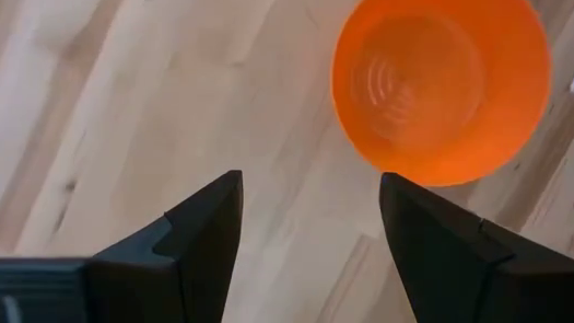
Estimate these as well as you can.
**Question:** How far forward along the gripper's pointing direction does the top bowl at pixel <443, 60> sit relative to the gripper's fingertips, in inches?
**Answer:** 5.5

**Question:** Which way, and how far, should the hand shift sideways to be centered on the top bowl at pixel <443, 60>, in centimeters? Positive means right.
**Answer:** 9.3

